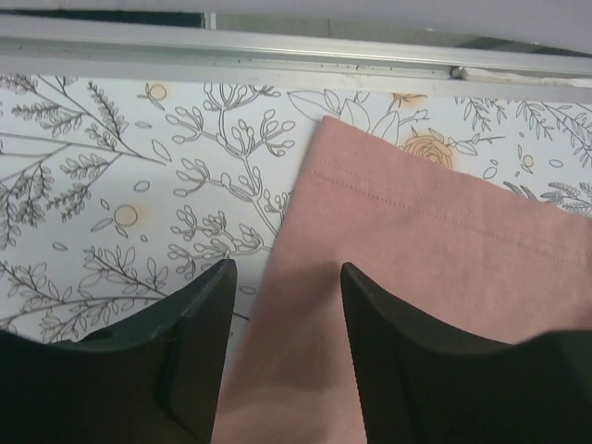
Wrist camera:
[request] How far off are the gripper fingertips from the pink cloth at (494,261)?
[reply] About 0.103 meters
